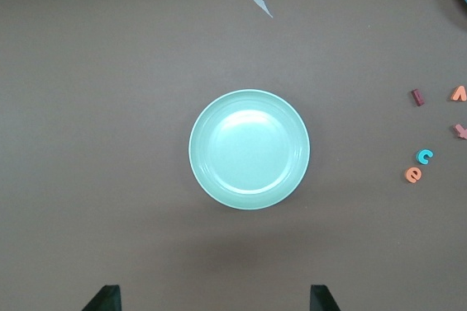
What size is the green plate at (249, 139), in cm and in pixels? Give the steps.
Actual span ≈ 19.6 cm
Opposite edges: (206, 192), (292, 107)
Apparent span = √((292 − 206)² + (192 − 107)²) = 121 px
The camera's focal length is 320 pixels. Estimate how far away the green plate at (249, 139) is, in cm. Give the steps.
Depth = focal length × actual span ÷ apparent span = 320 × 19.6 ÷ 121 = 51.8 cm
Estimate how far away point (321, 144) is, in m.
0.54
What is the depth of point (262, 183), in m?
0.55
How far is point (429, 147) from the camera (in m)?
0.54
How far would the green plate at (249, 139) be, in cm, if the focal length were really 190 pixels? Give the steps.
Depth = focal length × actual span ÷ apparent span = 190 × 19.6 ÷ 121 = 30.8 cm
